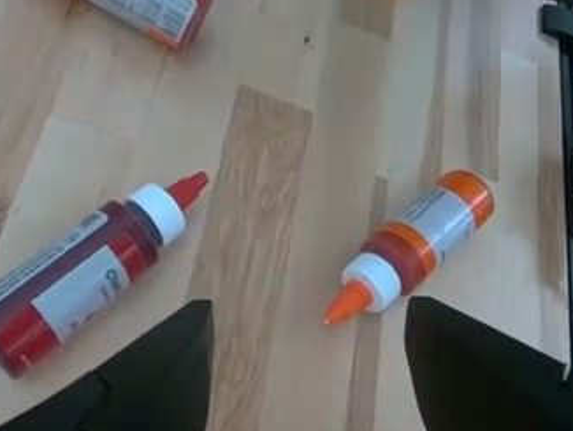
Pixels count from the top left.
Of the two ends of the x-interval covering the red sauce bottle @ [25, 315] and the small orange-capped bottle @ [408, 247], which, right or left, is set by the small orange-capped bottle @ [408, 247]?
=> right
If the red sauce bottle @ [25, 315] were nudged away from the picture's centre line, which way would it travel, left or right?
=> left
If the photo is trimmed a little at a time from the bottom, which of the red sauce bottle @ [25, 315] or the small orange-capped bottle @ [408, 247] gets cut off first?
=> the red sauce bottle
